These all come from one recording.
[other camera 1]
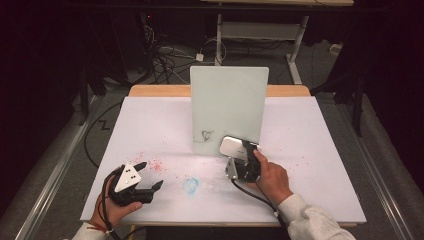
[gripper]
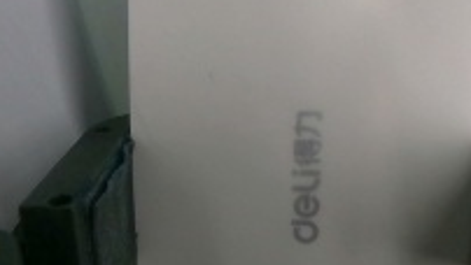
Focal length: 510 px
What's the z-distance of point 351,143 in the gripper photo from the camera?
Looking through the camera, point 351,143 in the gripper photo is about 8.6 cm away.
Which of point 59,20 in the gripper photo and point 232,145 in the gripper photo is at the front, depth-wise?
Of point 59,20 in the gripper photo and point 232,145 in the gripper photo, the one in front from the camera's view is point 232,145 in the gripper photo.
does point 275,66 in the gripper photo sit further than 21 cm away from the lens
no
